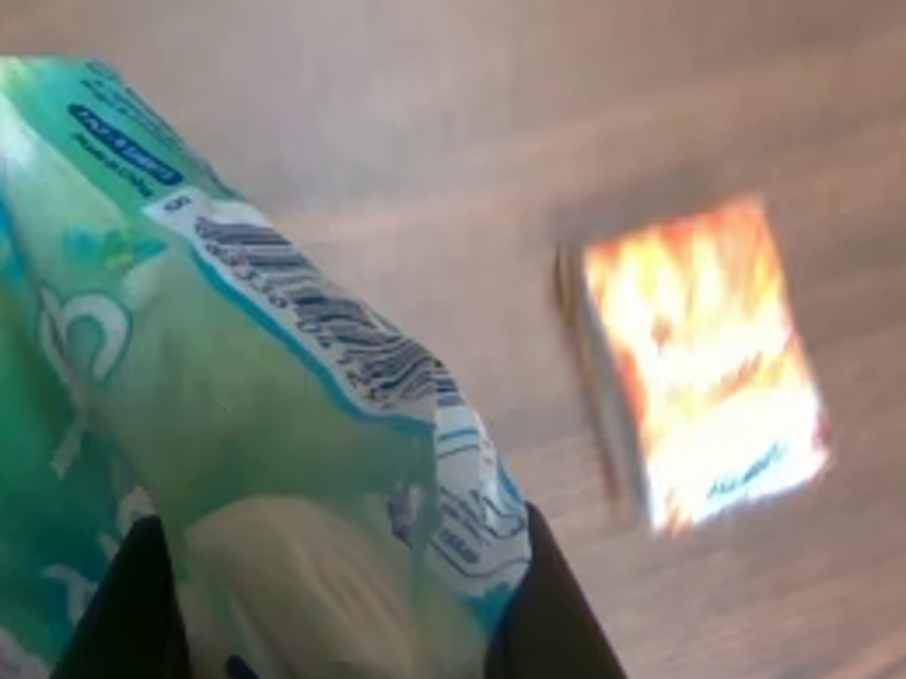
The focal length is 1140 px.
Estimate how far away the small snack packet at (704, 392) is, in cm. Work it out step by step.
Real size ≈ 7.6 cm
Edge pixels: (652, 224), (738, 501)
Apparent size = √((738 − 652)² + (501 − 224)²) = 290 px
Depth = focal length × real size / apparent size = 1140 × 7.6 / 290 = 29.9 cm
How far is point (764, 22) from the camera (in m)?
0.336
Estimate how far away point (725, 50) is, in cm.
33.4
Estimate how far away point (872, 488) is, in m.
0.324
